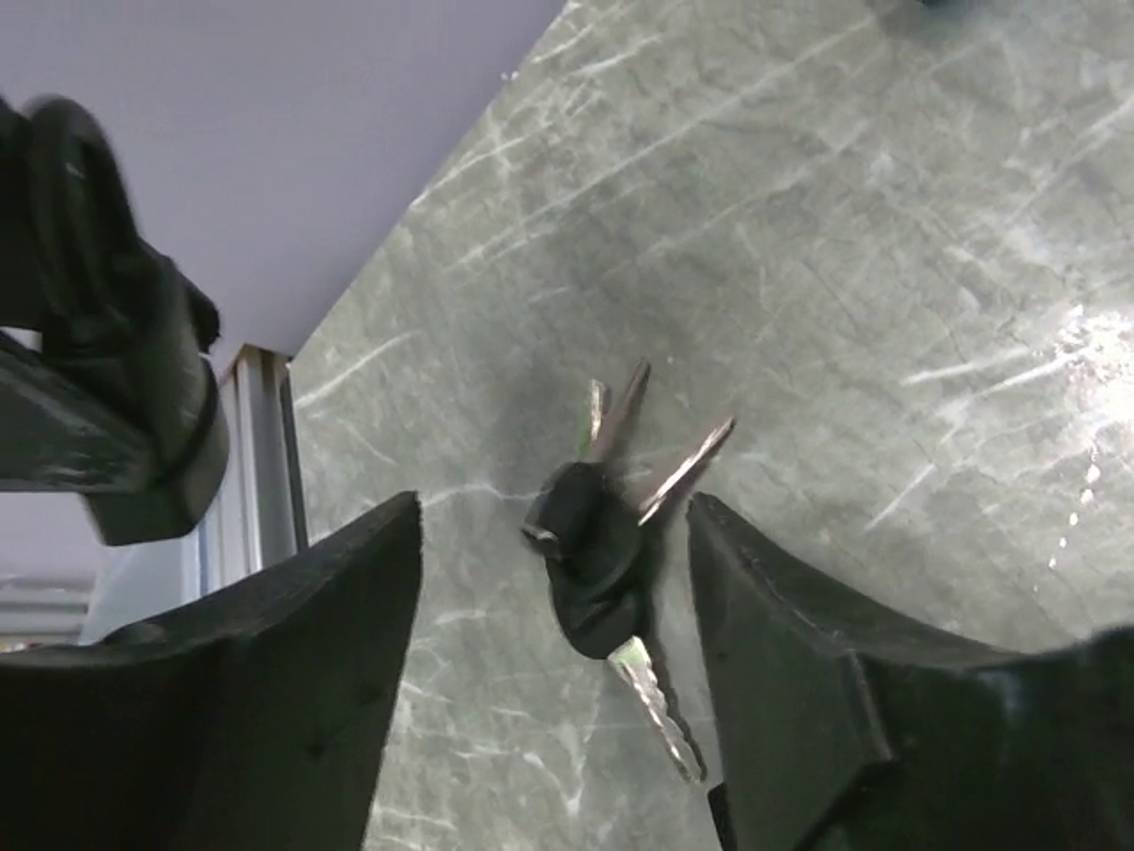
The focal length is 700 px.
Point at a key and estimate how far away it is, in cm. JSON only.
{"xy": [564, 506], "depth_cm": 19.2}
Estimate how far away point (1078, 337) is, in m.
0.132
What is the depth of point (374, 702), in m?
0.110
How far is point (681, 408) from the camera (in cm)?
19.3
